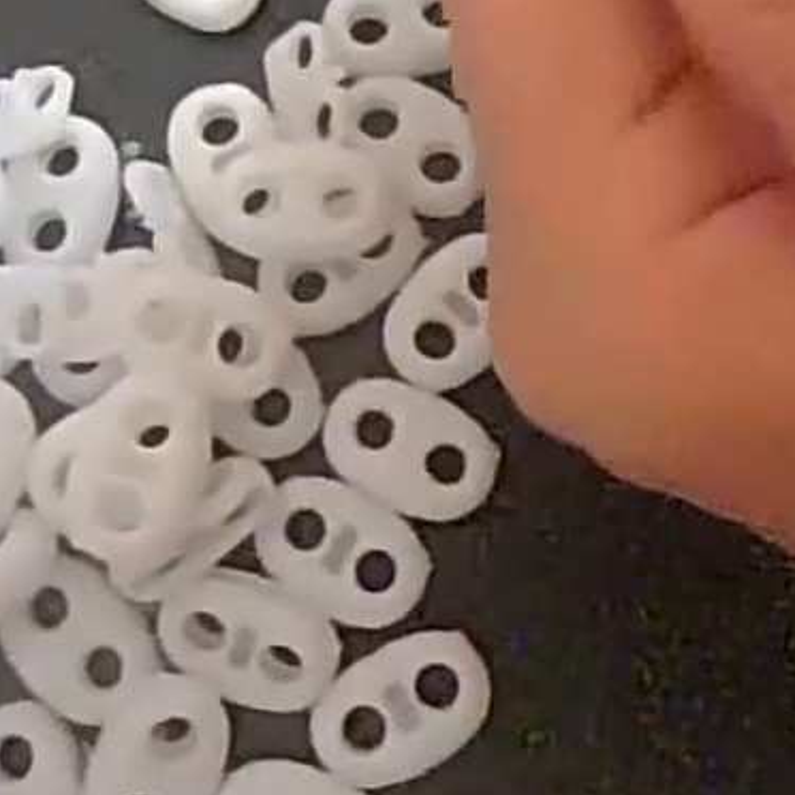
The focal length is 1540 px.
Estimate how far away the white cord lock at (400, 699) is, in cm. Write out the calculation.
Opposite edges: (317, 760), (485, 662)
Actual size ≈ 2.3 cm
Apparent size = √((485 - 317)² + (760 - 662)²) = 194 px
Depth = focal length · actual size / apparent size = 1540 · 2.3 / 194 = 18.3 cm
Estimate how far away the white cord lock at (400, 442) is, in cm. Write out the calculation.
Opposite edges: (331, 404), (488, 498)
Actual size ≈ 2.3 cm
Apparent size = √((488 - 331)² + (498 - 404)²) = 183 px
Depth = focal length · actual size / apparent size = 1540 · 2.3 / 183 = 19.4 cm
